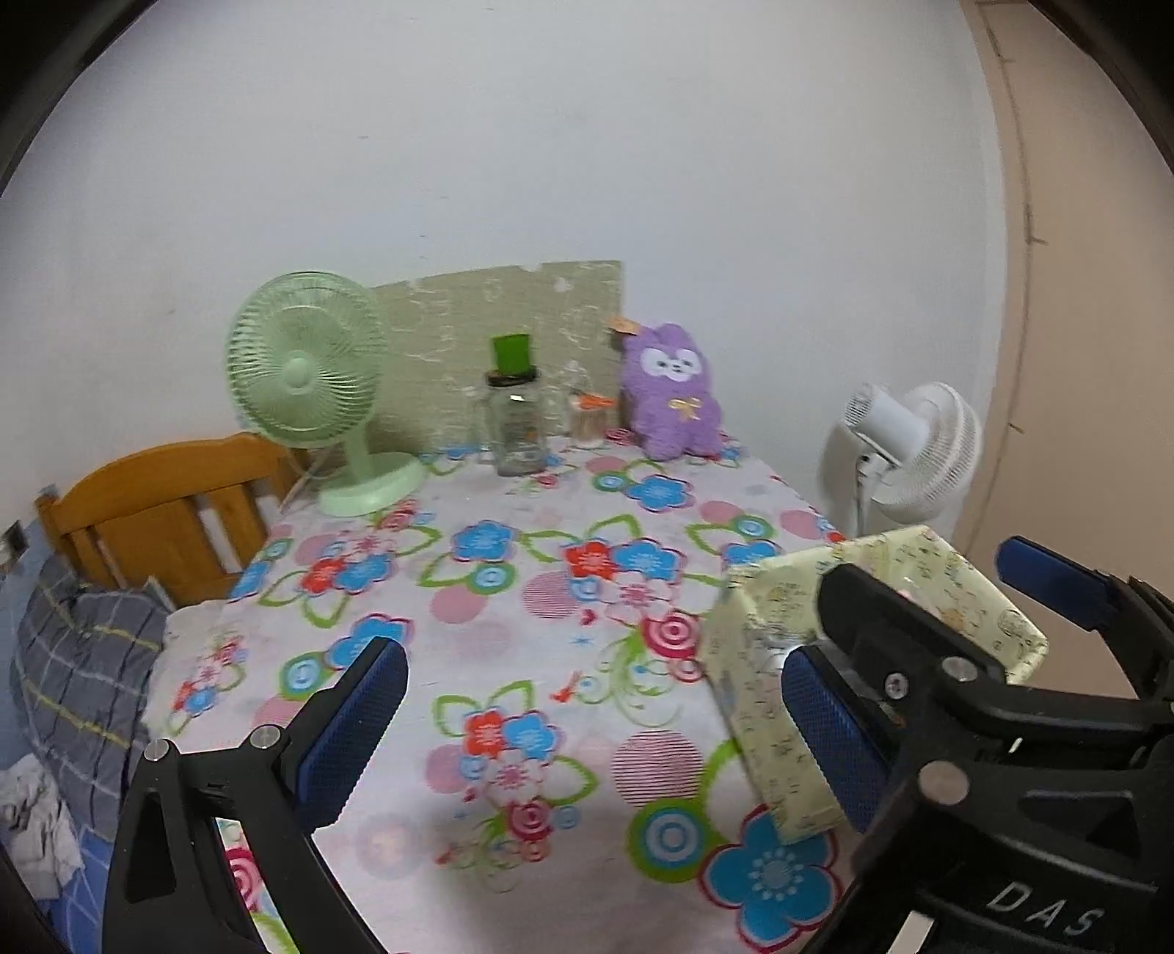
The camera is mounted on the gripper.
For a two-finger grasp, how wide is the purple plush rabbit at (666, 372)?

0.122 m

